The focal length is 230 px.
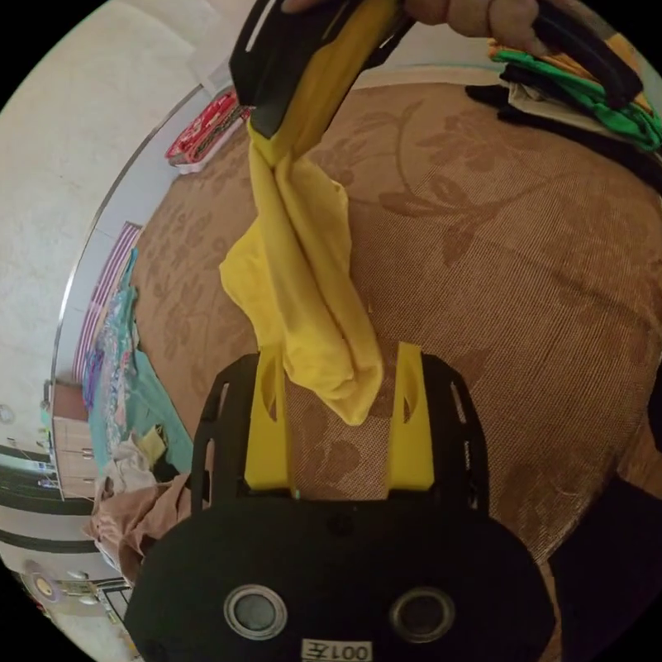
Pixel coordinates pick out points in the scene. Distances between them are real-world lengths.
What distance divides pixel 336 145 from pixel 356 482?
57.8 cm

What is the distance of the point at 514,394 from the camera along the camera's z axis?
171 millimetres

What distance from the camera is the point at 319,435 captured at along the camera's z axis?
26.3 centimetres

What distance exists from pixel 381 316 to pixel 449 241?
0.394ft

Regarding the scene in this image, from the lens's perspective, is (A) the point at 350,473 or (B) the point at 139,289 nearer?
(A) the point at 350,473

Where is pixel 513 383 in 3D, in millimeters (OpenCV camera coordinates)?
(172, 47, 174)

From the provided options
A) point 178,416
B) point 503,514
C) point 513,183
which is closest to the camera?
point 503,514

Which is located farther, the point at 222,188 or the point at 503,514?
the point at 222,188

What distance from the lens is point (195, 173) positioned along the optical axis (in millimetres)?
906

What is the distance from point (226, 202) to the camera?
564 mm

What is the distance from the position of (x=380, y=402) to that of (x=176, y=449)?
17.65 inches

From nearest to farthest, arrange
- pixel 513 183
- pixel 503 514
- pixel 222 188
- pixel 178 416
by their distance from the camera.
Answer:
pixel 503 514
pixel 513 183
pixel 178 416
pixel 222 188

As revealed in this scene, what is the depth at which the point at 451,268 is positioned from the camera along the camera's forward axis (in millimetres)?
231

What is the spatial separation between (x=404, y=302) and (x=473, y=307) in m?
0.074

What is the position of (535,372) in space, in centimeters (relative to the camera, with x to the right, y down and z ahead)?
(19.3, 3.6, 16.6)

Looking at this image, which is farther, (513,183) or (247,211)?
(247,211)

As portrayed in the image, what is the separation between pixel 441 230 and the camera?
24.6cm

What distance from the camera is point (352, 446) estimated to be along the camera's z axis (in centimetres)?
24.1

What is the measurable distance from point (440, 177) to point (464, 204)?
0.063 meters

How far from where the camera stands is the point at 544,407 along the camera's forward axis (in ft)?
0.500

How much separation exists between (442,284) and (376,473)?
0.218 m

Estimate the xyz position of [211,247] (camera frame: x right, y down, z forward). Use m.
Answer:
(-0.298, -0.210, 0.524)

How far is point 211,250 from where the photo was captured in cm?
51.8
